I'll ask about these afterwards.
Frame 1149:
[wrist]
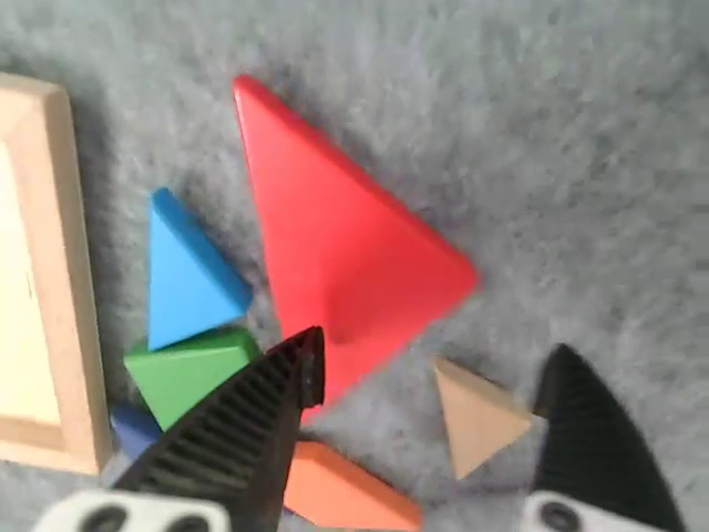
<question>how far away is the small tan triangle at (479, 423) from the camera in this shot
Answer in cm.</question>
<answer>roughly 14 cm</answer>
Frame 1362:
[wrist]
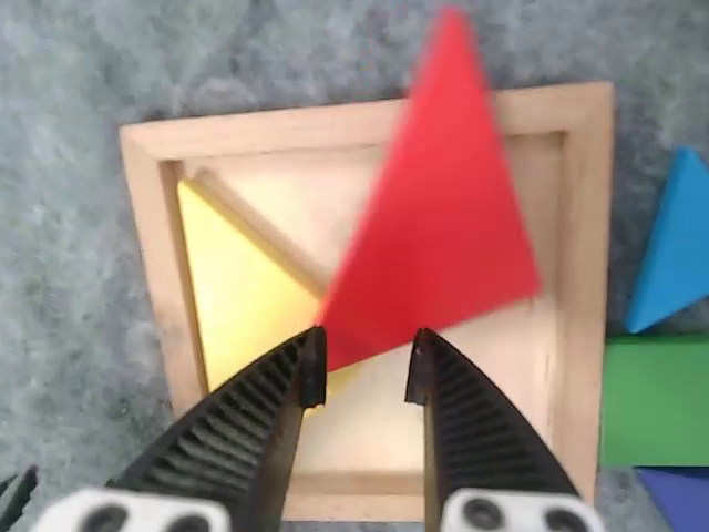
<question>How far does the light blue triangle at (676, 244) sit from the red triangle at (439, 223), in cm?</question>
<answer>roughly 6 cm</answer>
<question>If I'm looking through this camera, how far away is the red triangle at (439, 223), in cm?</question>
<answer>roughly 13 cm</answer>
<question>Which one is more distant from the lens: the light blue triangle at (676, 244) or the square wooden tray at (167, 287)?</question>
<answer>the square wooden tray</answer>
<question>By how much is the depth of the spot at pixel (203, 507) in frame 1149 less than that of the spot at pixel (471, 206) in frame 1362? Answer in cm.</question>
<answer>6 cm</answer>
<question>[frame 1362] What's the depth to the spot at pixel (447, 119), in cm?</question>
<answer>roughly 12 cm</answer>
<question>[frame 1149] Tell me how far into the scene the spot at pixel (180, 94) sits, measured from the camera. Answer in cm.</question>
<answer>roughly 11 cm</answer>
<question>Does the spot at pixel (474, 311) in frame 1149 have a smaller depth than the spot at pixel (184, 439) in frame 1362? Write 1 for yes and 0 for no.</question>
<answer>0</answer>
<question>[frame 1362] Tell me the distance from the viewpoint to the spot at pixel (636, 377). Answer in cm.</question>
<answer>roughly 14 cm</answer>
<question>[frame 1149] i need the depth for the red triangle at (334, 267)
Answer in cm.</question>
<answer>roughly 12 cm</answer>
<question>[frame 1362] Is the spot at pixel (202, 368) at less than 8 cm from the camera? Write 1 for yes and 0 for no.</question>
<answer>0</answer>
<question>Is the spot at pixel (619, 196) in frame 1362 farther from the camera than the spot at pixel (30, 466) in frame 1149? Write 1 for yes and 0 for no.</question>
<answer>0</answer>
